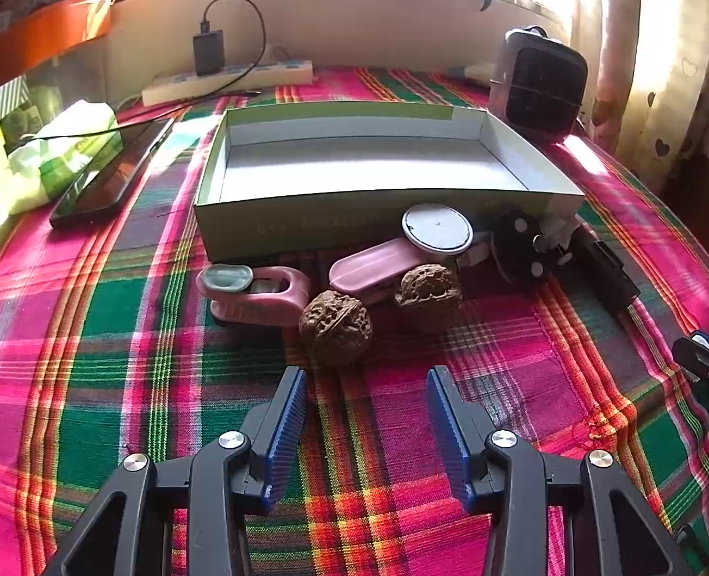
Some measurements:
- Point <389, 275> is less than 0.1 meters from camera, true?
- No
- Need to know how much deeper the black charger @ <209, 53> is than point <92, 328>. A rough figure will do.
- Approx. 0.22 meters
- For my depth test, please say which of the pale round disc @ <437, 228> and point <611, 152> is the farther object.
- Point <611, 152>
- For the log: distance between the dark flat phone-like slab @ <111, 175> and point <92, 328>? A rough figure will do.
- Approx. 0.16 meters
- How far is it from the pale round disc @ <437, 228> over to the black charger @ <209, 53>? A rough figure will do.
- Approx. 0.43 meters
- Which is nearer to the camera, would you say: point <547, 324> or the dark flat phone-like slab @ <111, 175>?
- Point <547, 324>
